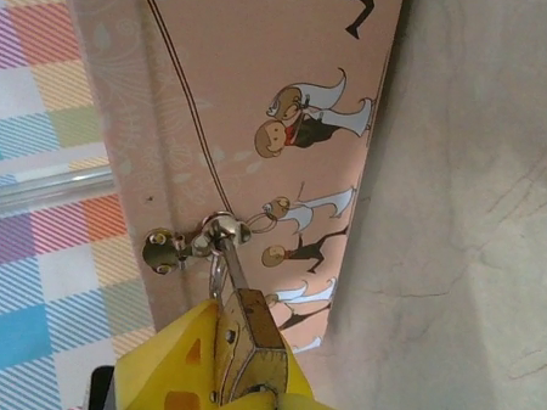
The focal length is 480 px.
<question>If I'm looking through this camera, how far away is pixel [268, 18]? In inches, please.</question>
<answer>I'd estimate 4.9 in.</answer>
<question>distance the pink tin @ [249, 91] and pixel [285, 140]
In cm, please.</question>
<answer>Around 2.2 cm.</answer>
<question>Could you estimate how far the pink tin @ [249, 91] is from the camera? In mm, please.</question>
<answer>It's 138 mm away.</answer>
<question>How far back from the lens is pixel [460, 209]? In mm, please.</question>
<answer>Pixel [460, 209] sits about 140 mm away.</answer>
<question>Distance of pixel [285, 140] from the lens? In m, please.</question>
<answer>Close to 0.153 m.</answer>
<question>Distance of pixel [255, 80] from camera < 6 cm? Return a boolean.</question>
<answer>false</answer>
